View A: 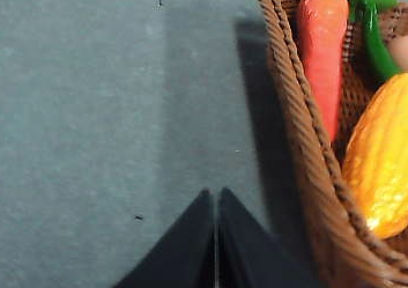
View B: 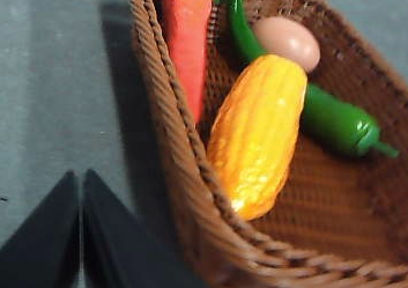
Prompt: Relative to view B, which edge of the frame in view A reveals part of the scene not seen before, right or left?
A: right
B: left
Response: B

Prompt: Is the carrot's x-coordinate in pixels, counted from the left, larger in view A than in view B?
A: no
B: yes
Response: B

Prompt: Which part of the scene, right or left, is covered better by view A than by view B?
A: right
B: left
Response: B

